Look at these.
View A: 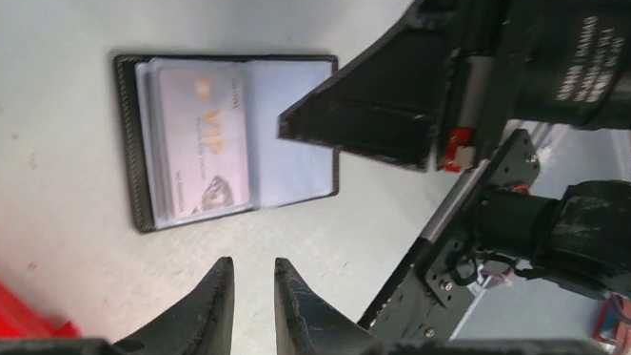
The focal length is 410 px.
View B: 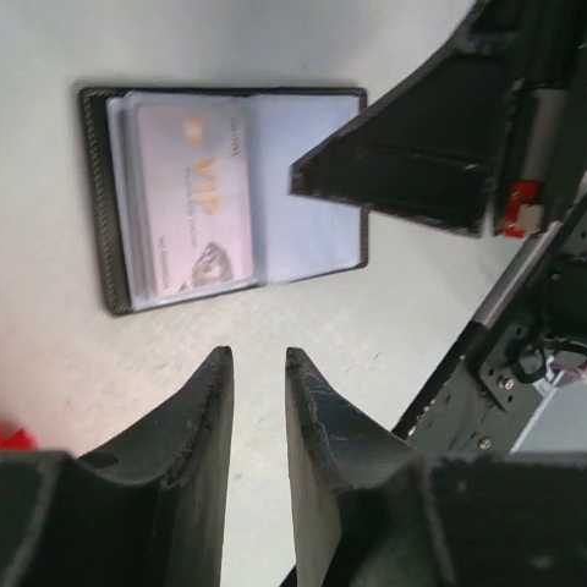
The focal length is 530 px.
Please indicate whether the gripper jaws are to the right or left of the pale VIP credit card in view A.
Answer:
right
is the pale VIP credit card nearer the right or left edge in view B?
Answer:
left
